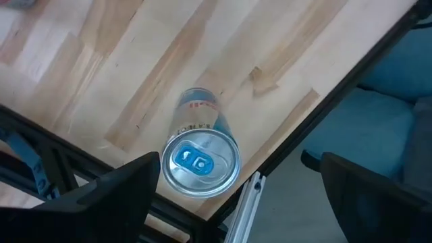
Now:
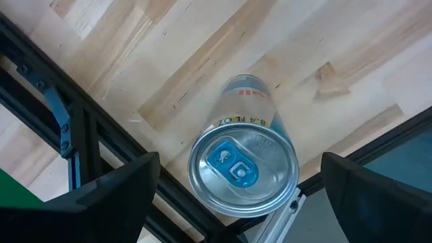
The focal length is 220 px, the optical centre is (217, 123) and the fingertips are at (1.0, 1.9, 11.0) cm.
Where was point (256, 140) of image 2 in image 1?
[206, 139]
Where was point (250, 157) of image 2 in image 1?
[205, 152]
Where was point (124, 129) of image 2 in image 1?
[95, 157]
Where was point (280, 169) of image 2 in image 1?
[227, 155]
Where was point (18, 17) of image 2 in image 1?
out of view
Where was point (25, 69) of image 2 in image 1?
out of view
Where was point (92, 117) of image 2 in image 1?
[62, 152]
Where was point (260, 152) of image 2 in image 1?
[211, 146]
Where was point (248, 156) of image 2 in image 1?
[203, 151]
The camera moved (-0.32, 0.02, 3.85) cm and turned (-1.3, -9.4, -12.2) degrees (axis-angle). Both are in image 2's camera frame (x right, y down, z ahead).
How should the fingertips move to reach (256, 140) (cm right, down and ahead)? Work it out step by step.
Same point in image 1: (206, 139)
Lens distortion: small
Without the rotation = (206, 139) rotated by (1.3, 9.4, 12.2) degrees = (239, 135)
Disparity in x = 239 - 256 = -17 px
Pixels from centre = 239 - 217 = 22 px
Depth = (focal length · move right - pixels from centre · move ahead) / disparity = (220 · (-0.32) - 22 · 3.85) / (-17) = (-70.4 - 84.7) / (-17) = -155.1 / (-17) = 9.1 cm
Right of the camera = (x - centre x) · depth / focal length = (256 - 217) · 9.1 / 220 = 1.6 cm
Down from the camera = (y - centre y) · depth / focal length = (140 - 123) · 9.1 / 220 = 0.7 cm
Offset = (right, down, depth) - fingertips = (1.6, 0.7, 9.1) - (1.0, 1.9, 11.0) = (0.6, -1.2, -1.9) cm
Between the fingers? maybe
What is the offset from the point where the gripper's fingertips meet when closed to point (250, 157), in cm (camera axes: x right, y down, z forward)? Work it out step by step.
Same point in image 1: (205, 152)
Lens distortion: small, but the point shifts too little to triangulate reliably
Depth ≈ 9.4 cm
Right of the camera = (x - centre x) · depth / focal length = (250 - 217) · 9.4 / 220 = 1.4 cm
Down from the camera = (y - centre y) · depth / focal length = (157 - 123) · 9.4 / 220 = 1.5 cm
Offset = (right, down, depth) - fingertips = (1.4, 1.5, 9.4) - (1.0, 1.9, 11.0) = (0.4, -0.4, -1.6) cm
Between the fingers? yes
